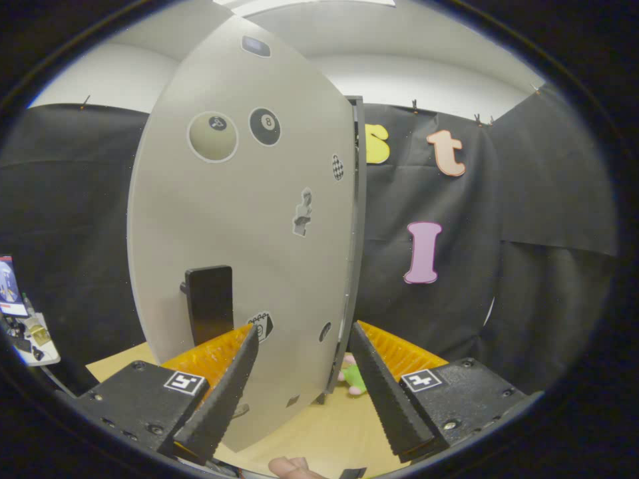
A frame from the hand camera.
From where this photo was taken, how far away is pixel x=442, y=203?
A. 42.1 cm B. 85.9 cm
B
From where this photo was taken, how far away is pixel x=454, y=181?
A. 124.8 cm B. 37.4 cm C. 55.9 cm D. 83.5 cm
D
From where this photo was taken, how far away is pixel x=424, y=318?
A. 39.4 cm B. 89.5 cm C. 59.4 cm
B
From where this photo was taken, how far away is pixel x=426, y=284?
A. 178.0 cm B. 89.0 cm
B
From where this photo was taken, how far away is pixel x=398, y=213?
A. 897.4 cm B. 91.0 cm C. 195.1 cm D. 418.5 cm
B
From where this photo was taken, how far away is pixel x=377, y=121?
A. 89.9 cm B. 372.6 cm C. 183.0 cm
A
